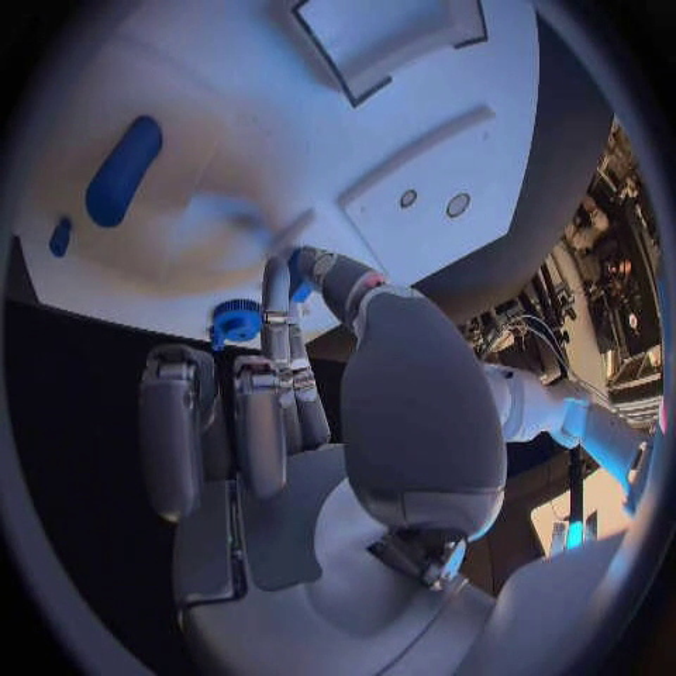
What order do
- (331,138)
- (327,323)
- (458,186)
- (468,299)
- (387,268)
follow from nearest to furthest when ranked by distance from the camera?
(331,138) → (458,186) → (387,268) → (327,323) → (468,299)

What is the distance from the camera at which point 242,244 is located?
12.2cm

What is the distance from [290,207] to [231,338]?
0.138 meters

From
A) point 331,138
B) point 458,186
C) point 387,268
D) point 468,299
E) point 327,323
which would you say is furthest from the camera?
point 468,299

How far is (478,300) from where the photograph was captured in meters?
0.372

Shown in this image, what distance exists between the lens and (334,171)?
3.75 inches

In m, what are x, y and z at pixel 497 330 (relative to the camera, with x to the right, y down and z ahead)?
(1.037, -0.034, 0.930)

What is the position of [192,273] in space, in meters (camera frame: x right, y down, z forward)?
(-0.114, -0.041, 0.125)

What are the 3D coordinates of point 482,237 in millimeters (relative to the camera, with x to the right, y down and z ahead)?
(171, -92, 166)

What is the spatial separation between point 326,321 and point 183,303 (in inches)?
7.21

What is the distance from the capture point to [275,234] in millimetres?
124

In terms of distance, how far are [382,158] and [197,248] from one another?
131mm

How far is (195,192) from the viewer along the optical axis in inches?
3.04

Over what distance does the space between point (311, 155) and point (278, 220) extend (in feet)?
0.140

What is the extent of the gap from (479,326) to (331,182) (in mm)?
1585

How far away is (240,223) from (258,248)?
2.4 cm

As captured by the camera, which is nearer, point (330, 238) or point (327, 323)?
point (330, 238)

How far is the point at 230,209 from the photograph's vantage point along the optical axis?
9.6cm

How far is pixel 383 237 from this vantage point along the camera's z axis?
0.142m

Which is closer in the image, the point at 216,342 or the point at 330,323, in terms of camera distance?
the point at 216,342

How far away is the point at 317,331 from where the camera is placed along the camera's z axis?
297 mm

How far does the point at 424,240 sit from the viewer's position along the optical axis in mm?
155

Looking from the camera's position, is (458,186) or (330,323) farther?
(330,323)
